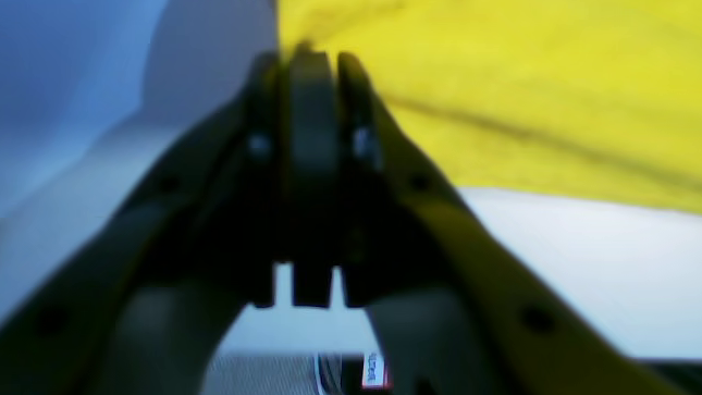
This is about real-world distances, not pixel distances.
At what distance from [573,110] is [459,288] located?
0.429 ft

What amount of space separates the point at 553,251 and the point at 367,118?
11.7cm

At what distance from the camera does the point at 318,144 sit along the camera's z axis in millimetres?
92

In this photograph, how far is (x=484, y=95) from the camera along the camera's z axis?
0.174 meters

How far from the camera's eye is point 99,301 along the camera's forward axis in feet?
0.212

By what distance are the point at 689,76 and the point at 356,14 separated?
113 millimetres

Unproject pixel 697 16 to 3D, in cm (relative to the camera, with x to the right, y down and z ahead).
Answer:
(10.6, -5.6, 18.6)

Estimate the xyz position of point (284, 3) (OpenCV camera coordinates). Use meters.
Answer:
(-0.016, -0.048, 0.140)

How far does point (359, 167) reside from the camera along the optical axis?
9.3cm

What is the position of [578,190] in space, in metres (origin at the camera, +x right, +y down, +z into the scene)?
(0.070, -0.003, 0.192)

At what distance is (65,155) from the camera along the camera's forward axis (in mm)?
141

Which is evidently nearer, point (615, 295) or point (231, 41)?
point (231, 41)

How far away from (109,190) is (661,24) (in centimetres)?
16.8

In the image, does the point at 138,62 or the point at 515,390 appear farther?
the point at 138,62

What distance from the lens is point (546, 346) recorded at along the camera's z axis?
0.064m

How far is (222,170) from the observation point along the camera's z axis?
8.8 cm

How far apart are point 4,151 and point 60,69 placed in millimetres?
25

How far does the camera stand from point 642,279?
207 mm

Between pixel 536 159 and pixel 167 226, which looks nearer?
pixel 167 226

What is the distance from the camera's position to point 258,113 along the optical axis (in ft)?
0.317

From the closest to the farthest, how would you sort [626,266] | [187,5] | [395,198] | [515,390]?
[515,390]
[395,198]
[187,5]
[626,266]

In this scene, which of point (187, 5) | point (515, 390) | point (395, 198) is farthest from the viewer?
point (187, 5)

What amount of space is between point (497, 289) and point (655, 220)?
6.09 inches
